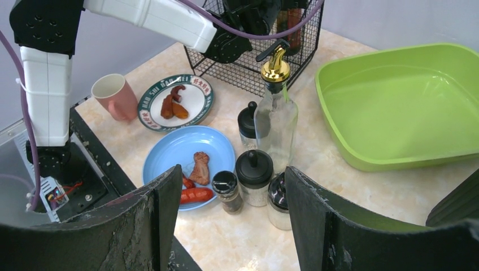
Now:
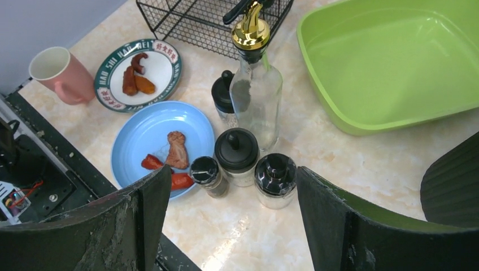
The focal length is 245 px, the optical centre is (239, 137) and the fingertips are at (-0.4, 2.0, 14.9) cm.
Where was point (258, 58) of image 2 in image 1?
[280, 90]
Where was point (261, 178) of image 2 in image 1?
[274, 194]
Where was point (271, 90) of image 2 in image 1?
[288, 118]
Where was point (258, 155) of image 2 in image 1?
[272, 175]
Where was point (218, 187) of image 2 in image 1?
[234, 201]
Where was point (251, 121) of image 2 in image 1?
[269, 148]
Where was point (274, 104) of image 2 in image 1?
[290, 132]
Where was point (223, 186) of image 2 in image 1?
[239, 202]
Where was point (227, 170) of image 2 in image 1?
[244, 185]
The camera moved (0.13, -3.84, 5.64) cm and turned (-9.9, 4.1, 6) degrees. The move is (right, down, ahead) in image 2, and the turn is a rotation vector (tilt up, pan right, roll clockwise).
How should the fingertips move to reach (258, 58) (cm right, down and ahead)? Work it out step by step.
Match in image 1: (280, 90)
Lens distortion: small
With the camera's turn undone = (280, 90) rotated by (9.9, -4.1, -6) degrees = (256, 41)
Shift in y = 41 - 58 = -17 px
Pixels from centre = 41 - 137 = -96 px
Depth = (focal length * move down - pixels from centre * move ahead) / shift = (245 * (-3.84) - (-96) * 5.64) / (-17) = (-940.8 - (-541.44)) / (-17) = -399.36 / (-17) = 23.5 cm
Right of the camera = (x - centre x) * depth / focal length = (258 - 239) * 23.5 / 245 = 1.8 cm
Down from the camera = (y - centre y) * depth / focal length = (58 - 137) * 23.5 / 245 = -7.6 cm
Offset = (right, down, depth) - fingertips = (1.8, -7.6, 23.5) - (-0.4, 2.0, 14.9) = (2.2, -9.6, 8.6) cm
Between the fingers? no
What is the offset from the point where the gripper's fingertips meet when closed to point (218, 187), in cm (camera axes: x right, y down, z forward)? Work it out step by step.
Match in image 1: (234, 201)
Lens distortion: small
With the camera's turn undone = (234, 201) rotated by (9.9, -4.1, -6) degrees = (221, 159)
Shift in y = 159 - 187 = -28 px
Pixels from centre = 159 - 137 = 22 px
Depth = (focal length * move down - pixels from centre * move ahead) / shift = (245 * (-3.84) - 22 * 5.64) / (-28) = (-940.8 - 124.08) / (-28) = -1064.88 / (-28) = 38.0 cm
Right of the camera = (x - centre x) * depth / focal length = (218 - 239) * 38.0 / 245 = -3.3 cm
Down from the camera = (y - centre y) * depth / focal length = (187 - 137) * 38.0 / 245 = 7.8 cm
Offset = (right, down, depth) - fingertips = (-3.3, 7.8, 38.0) - (-0.4, 2.0, 14.9) = (-2.9, 5.8, 23.1) cm
Between the fingers? no
